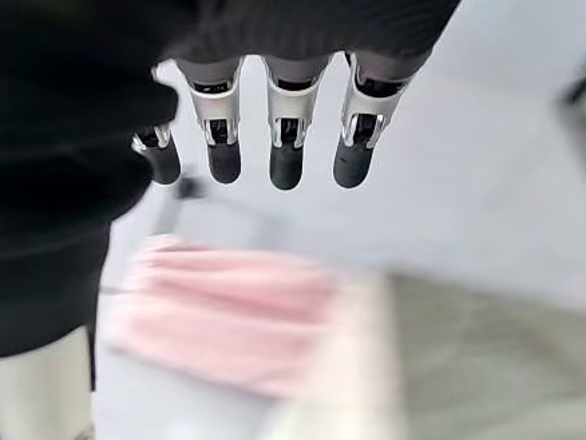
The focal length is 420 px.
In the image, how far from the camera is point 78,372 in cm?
6.6

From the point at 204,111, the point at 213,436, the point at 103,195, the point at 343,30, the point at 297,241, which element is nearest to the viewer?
the point at 103,195

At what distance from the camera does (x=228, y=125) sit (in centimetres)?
18.5

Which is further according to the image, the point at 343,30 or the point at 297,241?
the point at 297,241

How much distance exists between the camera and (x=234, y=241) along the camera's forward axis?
0.80 meters

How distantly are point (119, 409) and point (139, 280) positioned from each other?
0.20 meters

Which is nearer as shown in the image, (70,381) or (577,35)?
(70,381)

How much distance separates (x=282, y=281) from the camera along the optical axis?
0.64 m

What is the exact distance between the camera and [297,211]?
87.2cm

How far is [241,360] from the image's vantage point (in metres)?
0.57

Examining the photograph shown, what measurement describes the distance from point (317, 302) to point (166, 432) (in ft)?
0.95

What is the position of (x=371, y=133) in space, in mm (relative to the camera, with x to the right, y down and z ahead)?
(28, -31, 159)

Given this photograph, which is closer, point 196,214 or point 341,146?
point 341,146

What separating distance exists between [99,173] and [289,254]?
29.11 inches

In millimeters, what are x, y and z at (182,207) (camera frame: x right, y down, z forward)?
(-223, -25, 838)

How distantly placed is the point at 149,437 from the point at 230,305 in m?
0.22

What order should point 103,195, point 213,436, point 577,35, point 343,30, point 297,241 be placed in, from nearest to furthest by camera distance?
point 103,195 < point 343,30 < point 213,436 < point 297,241 < point 577,35

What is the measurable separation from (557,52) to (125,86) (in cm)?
130.3

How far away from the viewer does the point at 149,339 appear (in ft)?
1.91

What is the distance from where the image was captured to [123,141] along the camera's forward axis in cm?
6.3

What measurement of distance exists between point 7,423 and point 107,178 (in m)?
0.04

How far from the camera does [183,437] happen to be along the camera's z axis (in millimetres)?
546

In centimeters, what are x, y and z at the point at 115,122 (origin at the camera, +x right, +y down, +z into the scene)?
(-2.5, -1.4, 5.9)
